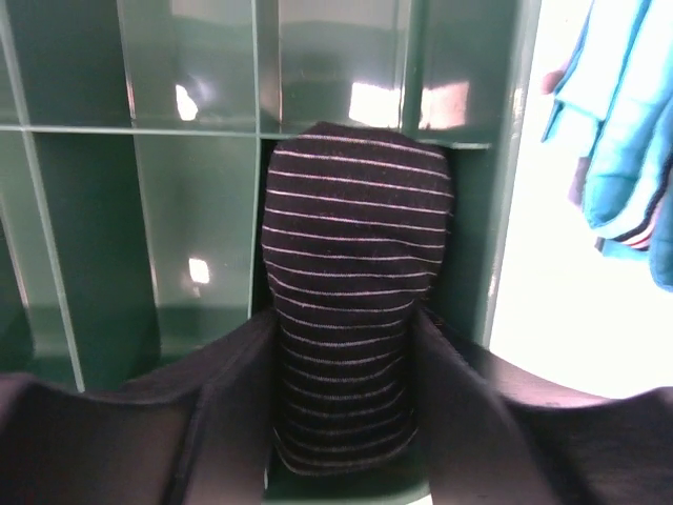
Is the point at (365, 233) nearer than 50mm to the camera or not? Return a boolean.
false
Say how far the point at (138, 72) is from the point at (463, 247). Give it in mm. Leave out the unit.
141
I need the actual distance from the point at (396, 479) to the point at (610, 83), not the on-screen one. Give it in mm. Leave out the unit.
171
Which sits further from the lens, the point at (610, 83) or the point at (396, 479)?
point at (610, 83)
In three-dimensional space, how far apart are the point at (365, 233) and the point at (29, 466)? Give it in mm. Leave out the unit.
86
